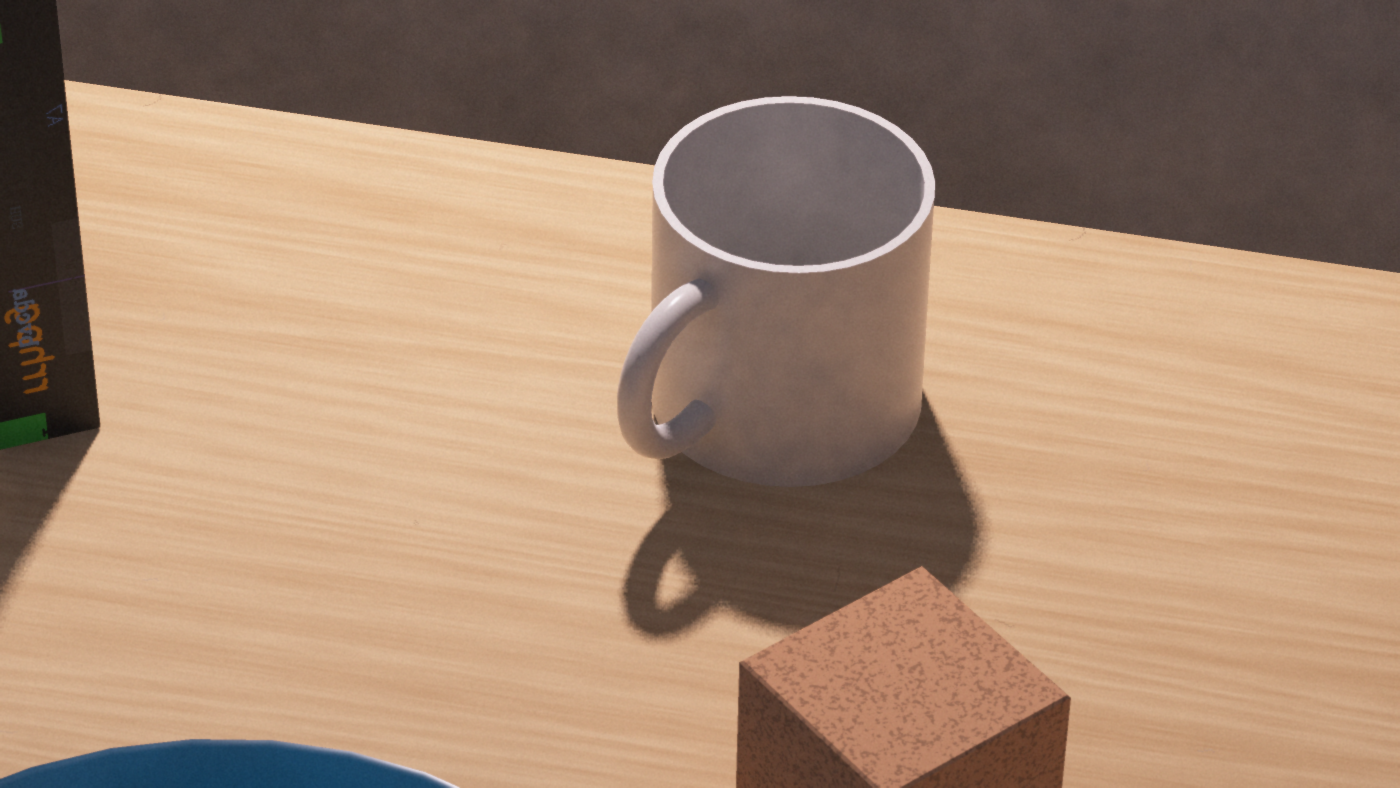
i need the depth for the mug at x=783, y=332
Use meters. No need to be exact.
Answer:
About 1.2 m
For this image, determine the depth of the spot at x=866, y=512. Use meters. No need to be exact.
Answer:
About 1.3 m
Range to the spot at x=31, y=123? Use meters. No need to be exact.
Answer:
About 1.2 m
Distance of the spot at x=293, y=575 from the lens? Use meters. No need to be exact.
Answer:
About 1.3 m
How far does the spot at x=997, y=524 sit from the spot at x=293, y=575? Use meters. No need to be exact.
Answer:
About 0.2 m
depth check: the spot at x=766, y=88 vs the spot at x=24, y=593, which is farther
Answer:
The spot at x=766, y=88
how far is it the spot at x=31, y=123 to the mug at x=783, y=332
Use meters. No need to be exact.
Answer:
About 0.2 m
Estimate depth: the spot at x=114, y=775. Use meters. No need to be exact.
Answer:
About 1.2 m
